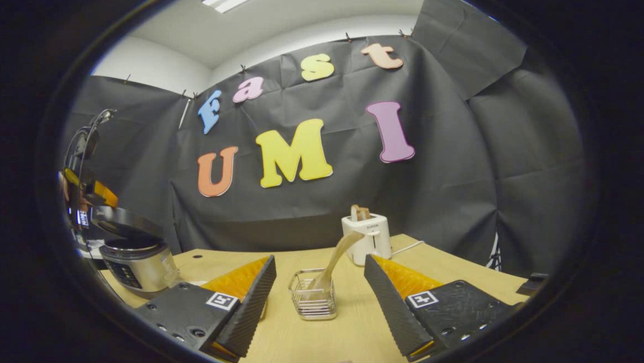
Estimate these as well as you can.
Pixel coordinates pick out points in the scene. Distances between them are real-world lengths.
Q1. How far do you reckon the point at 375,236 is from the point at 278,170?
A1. About 565 mm.

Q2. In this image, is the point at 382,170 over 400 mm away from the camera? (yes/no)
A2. Yes.

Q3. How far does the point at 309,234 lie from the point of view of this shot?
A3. About 777 mm.

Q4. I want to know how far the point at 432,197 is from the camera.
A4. About 673 mm.

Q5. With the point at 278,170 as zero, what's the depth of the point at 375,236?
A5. About -353 mm.

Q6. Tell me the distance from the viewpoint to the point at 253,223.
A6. About 835 mm.

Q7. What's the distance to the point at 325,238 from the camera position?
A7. About 764 mm.

